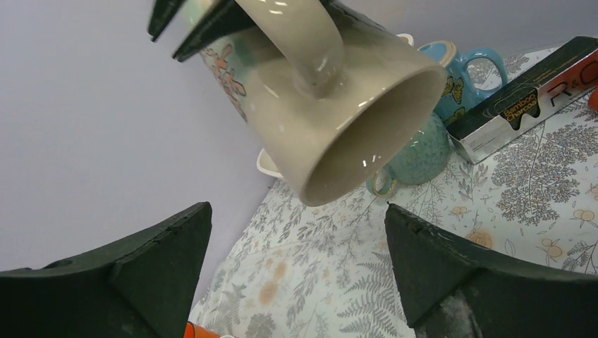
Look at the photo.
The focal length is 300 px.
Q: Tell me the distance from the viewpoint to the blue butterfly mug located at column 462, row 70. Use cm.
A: Close to 41 centimetres.
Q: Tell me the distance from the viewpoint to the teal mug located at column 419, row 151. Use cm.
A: Close to 40 centimetres.
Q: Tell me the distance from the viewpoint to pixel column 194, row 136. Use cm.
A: Close to 60 centimetres.
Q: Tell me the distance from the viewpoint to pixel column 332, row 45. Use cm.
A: Close to 9 centimetres.
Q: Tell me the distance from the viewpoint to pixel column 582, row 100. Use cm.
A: Close to 37 centimetres.
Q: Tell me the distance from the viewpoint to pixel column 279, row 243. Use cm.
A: Close to 57 centimetres.
